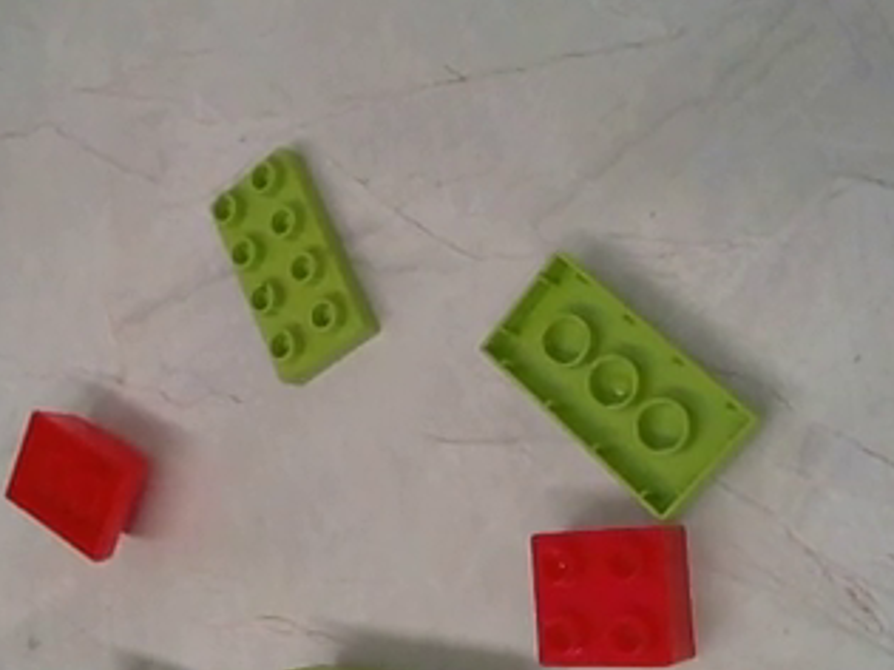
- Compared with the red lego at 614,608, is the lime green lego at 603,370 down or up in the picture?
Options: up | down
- up
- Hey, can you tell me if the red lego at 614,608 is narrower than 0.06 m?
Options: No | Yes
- Yes
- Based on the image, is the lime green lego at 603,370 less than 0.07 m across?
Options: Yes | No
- Yes
